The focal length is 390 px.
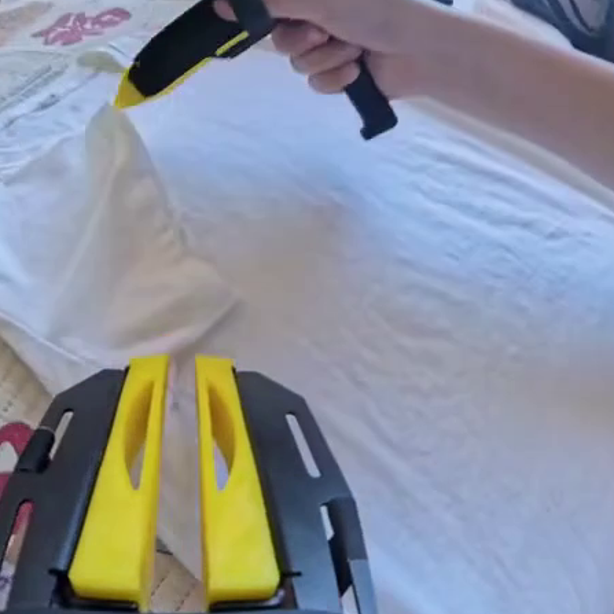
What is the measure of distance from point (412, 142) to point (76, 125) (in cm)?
27.1

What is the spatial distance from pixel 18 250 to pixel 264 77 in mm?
257

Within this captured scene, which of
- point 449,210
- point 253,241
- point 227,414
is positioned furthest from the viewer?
point 449,210

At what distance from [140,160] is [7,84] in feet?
0.79

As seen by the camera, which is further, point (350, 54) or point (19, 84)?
point (19, 84)

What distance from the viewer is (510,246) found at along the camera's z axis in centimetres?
27.1

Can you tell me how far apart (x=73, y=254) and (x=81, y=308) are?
3.9 centimetres

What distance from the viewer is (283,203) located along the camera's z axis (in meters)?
0.24

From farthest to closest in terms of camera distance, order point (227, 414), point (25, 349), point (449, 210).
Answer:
point (449, 210), point (25, 349), point (227, 414)

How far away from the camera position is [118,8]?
39.0cm

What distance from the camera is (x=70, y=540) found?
5.2 cm

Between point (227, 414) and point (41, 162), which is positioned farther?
point (41, 162)

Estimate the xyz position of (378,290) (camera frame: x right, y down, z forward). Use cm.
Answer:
(4.1, -1.0, 22.7)

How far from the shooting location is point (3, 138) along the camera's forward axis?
9.42 inches

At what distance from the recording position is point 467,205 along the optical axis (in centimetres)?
28.1

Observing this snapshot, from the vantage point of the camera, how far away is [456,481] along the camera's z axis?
18.1 centimetres

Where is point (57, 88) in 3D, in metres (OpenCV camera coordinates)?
(-0.218, -0.220, 0.283)

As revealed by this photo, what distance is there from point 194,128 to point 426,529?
29.5 cm

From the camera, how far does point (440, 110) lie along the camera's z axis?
0.34 meters

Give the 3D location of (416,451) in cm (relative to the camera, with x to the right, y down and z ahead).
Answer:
(5.8, 6.9, 18.5)

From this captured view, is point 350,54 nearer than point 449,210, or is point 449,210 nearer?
point 350,54

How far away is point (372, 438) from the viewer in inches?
7.24

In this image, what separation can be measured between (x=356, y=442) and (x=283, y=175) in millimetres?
175
